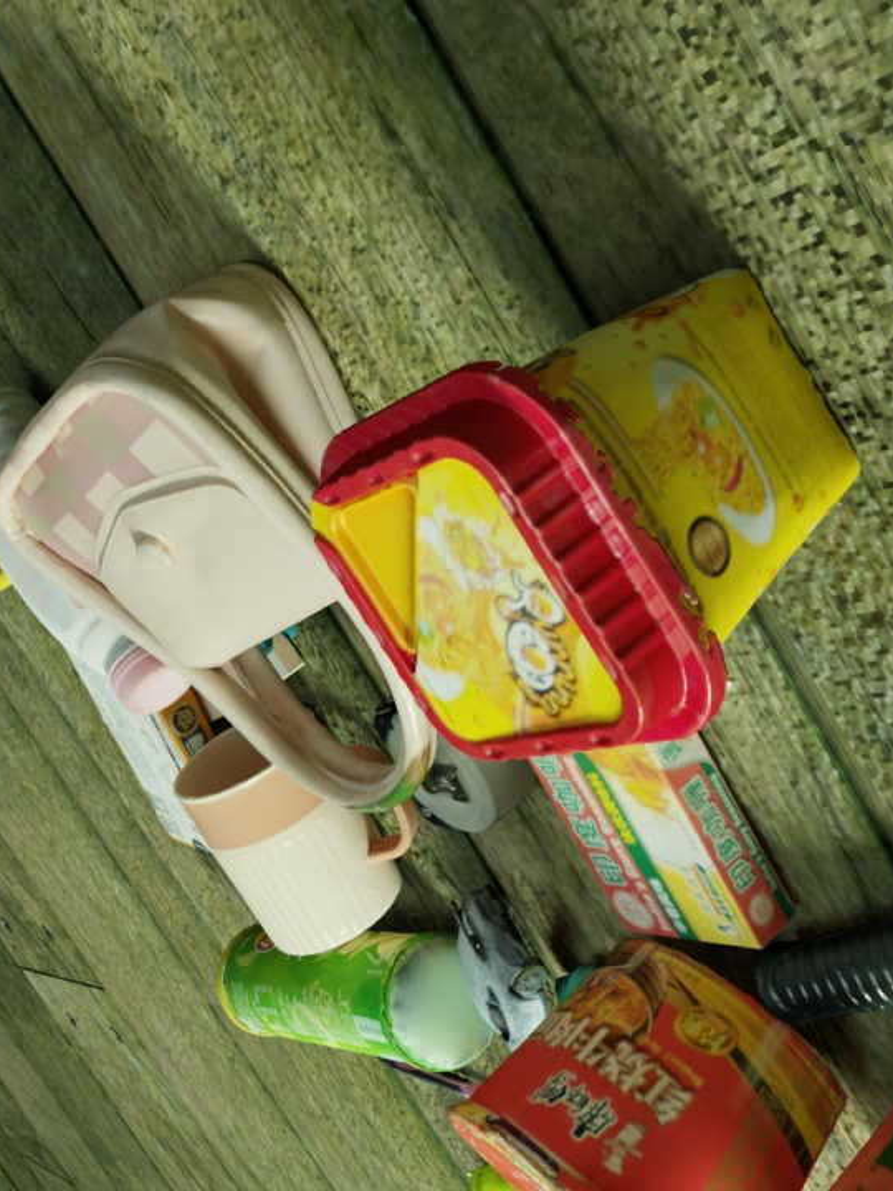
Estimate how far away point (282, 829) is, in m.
0.750
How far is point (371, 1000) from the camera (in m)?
0.837
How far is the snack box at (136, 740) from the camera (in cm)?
86.1
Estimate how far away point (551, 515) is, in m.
0.387
